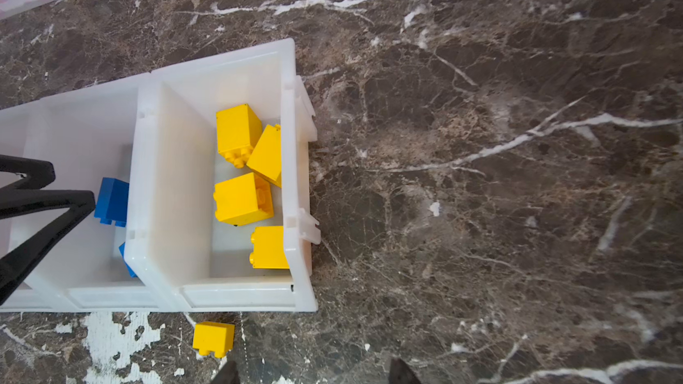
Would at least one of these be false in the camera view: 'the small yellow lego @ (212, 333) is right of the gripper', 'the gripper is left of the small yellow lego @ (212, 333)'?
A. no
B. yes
B
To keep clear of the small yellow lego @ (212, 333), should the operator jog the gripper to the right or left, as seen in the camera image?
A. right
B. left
A
